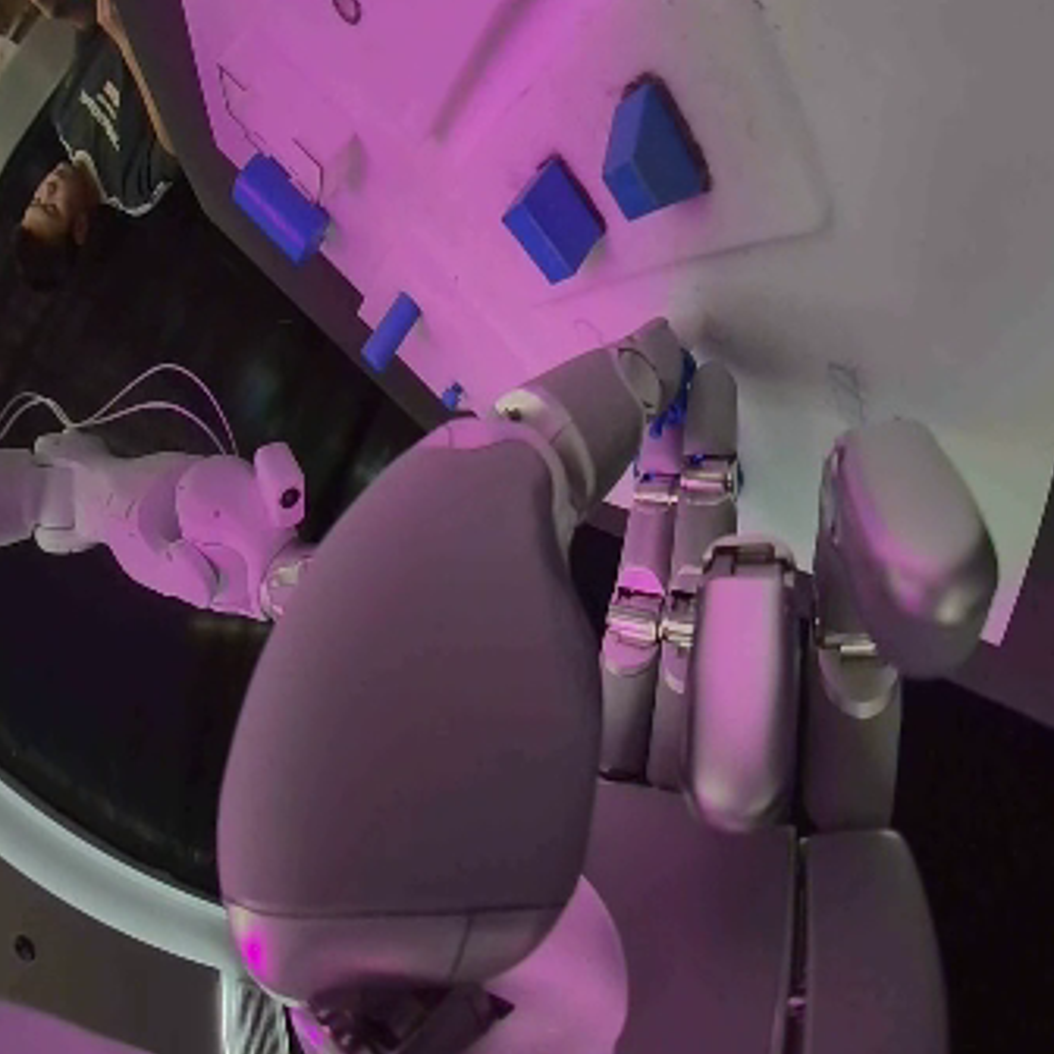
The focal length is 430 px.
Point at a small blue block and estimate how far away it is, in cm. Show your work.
Location: (553, 218)
Opposite edges: (528, 186), (582, 255)
Span in the image = sqrt((582 - 528)^2 + (255 - 186)^2) = 88 px
Actual span ≈ 2.1 cm
Depth = focal length * actual span / span in the image = 430 * 2.1 / 88 = 10.3 cm
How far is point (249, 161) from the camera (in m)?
0.178
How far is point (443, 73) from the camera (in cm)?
8.8
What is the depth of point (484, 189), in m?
0.121
